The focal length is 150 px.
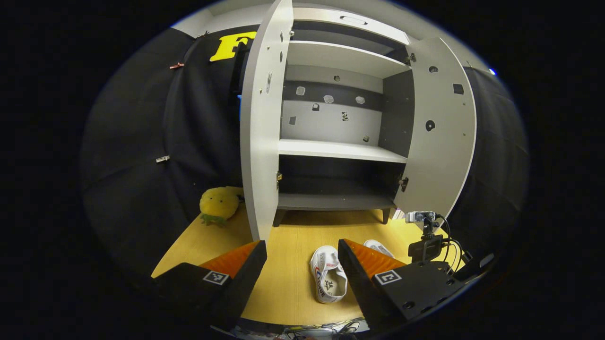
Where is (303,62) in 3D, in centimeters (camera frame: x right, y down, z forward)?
(0.5, -55.8, 51.7)

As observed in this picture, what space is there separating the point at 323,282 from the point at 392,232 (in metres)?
0.402

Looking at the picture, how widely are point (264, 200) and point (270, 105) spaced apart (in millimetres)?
219

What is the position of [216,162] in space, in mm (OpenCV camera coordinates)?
(-502, -54, 788)

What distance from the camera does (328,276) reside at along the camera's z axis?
0.299 meters

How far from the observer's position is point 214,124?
704mm

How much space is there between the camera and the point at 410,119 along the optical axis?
431 mm

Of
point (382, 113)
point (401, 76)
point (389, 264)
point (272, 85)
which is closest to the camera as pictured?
point (389, 264)

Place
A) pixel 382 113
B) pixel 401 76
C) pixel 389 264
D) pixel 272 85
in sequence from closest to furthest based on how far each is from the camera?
pixel 389 264 < pixel 272 85 < pixel 401 76 < pixel 382 113

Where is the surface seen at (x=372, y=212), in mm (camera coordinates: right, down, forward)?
(341, 227, 648)

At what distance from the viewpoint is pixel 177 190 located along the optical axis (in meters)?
0.744

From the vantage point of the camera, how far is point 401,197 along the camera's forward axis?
0.473 meters

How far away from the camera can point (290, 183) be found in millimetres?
650

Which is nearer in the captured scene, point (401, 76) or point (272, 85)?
point (272, 85)

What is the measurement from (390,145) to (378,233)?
16.97 inches

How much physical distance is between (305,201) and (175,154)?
0.890m

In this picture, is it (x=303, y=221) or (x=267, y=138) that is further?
(x=303, y=221)

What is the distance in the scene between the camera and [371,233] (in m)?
0.510

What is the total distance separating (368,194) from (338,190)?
0.131 metres

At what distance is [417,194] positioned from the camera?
15.13 inches

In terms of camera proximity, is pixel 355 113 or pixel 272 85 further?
pixel 355 113

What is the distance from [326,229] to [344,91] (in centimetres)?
70.1

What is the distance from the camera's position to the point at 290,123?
67.1 cm
